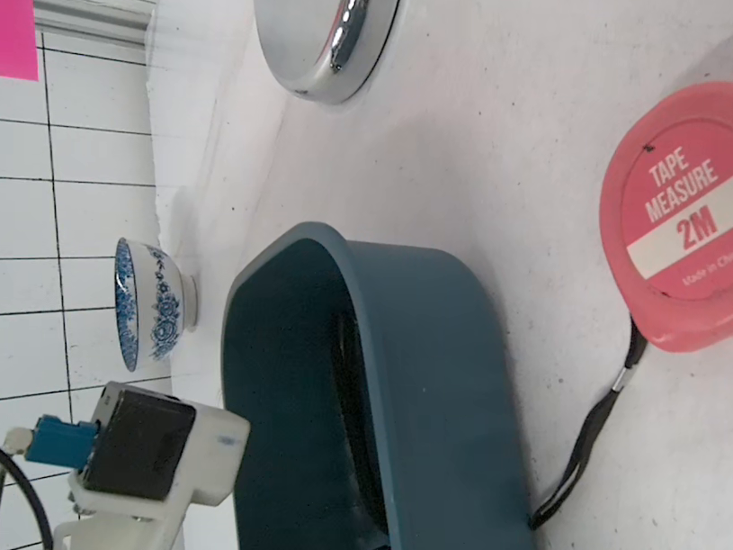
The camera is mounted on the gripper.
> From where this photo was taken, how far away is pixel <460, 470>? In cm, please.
19.8 cm
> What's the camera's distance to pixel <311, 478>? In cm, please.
33.5 cm
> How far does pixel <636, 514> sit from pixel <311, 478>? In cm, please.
19.5 cm
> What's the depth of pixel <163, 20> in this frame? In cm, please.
74.8 cm
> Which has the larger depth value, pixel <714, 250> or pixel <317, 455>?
Pixel <317, 455>
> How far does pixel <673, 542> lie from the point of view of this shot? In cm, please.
16.4 cm
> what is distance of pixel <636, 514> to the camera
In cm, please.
17.7 cm
